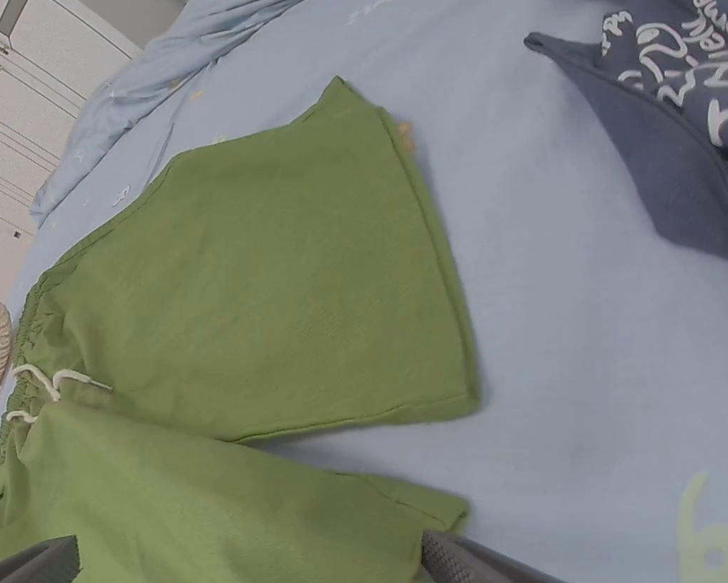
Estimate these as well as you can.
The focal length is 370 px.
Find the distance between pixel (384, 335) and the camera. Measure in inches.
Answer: 5.9 in
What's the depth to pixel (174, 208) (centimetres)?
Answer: 30.5 cm
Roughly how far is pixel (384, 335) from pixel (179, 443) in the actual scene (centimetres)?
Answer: 9.6 cm
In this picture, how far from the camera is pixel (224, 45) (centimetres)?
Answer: 53.3 cm
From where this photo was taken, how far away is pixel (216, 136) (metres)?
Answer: 0.363 m
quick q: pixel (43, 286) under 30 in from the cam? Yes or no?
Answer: yes
